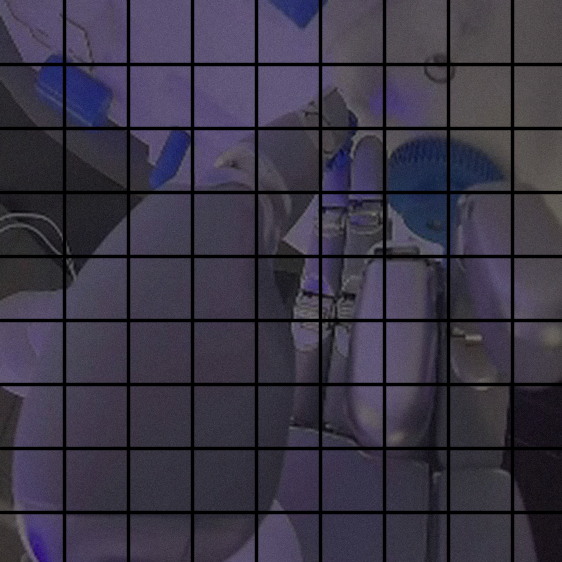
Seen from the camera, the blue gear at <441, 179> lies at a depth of 12 cm.
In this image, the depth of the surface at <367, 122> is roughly 13 cm.
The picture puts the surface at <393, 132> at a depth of 13 cm.
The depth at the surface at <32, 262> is 104 cm.
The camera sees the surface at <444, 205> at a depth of 13 cm.
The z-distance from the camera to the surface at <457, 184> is 11 cm.
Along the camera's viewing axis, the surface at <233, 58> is 13 cm out.
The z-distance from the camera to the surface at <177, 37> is 13 cm.
